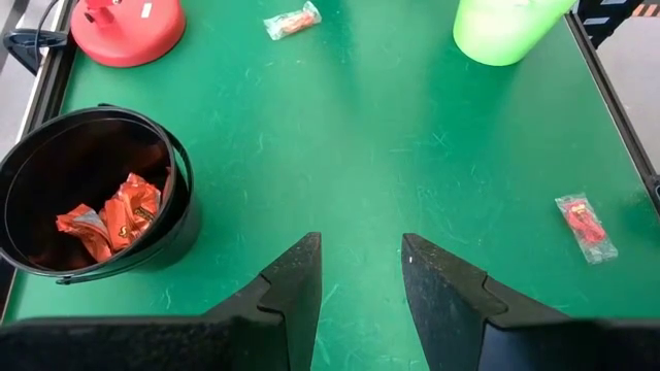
Q: The surface at [434, 318] is less than 17cm from camera, true?
A: Yes.
Q: Quick one: depth of the surface at [44, 101], in cm? Tell me briefly.
A: The depth is 41.3cm.
Q: depth check: the surface at [203, 97] beyond the surface at [437, 229]?
A: Yes.
